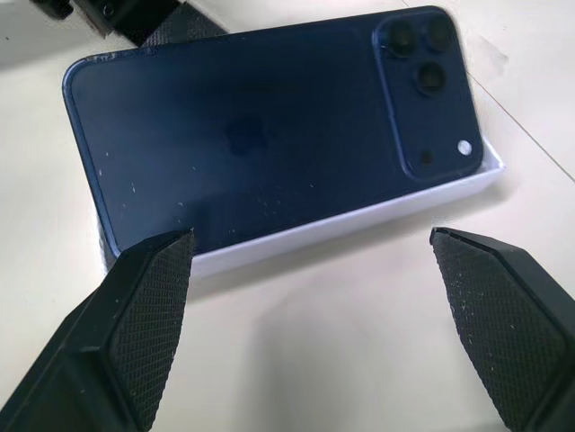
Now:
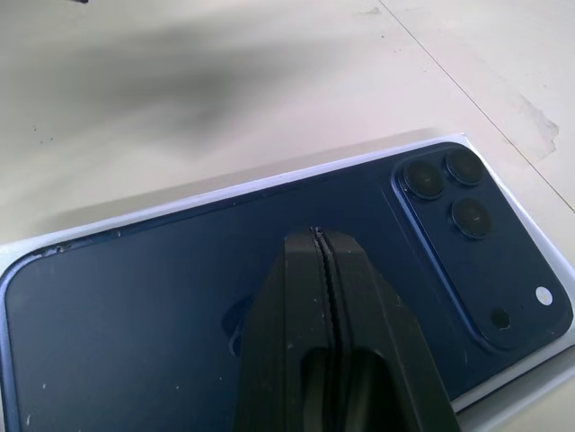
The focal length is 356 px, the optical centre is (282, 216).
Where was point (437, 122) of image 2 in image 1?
hidden
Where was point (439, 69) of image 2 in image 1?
hidden
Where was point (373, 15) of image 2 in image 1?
out of view
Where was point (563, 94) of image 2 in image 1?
[520, 34]
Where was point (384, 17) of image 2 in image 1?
out of view
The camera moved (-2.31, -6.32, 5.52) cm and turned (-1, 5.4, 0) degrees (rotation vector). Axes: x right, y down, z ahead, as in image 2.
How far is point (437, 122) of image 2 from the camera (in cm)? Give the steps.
Match in image 1: hidden, so can't triangulate
Depth by eye ≈ 18.5 cm
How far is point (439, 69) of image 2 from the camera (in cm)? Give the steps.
Match in image 1: hidden, so can't triangulate
Depth by eye ≈ 20.8 cm
